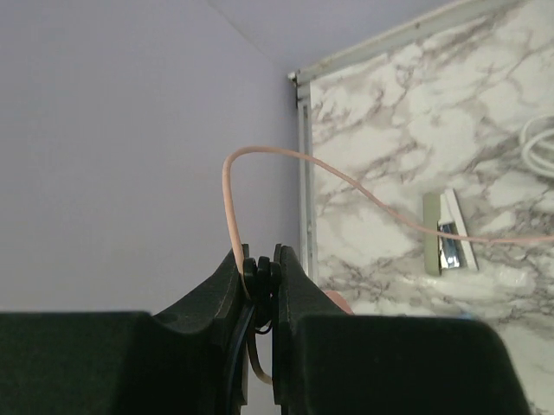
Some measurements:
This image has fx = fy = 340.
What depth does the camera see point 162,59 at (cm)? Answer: roughly 39.0 centimeters
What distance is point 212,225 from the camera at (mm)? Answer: roughly 423 millimeters
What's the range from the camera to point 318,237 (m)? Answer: roughly 0.534 meters
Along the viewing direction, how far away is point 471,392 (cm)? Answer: roughly 2.9 centimeters
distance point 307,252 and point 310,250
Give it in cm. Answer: roughly 0.7 centimeters
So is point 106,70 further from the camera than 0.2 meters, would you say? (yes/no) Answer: yes
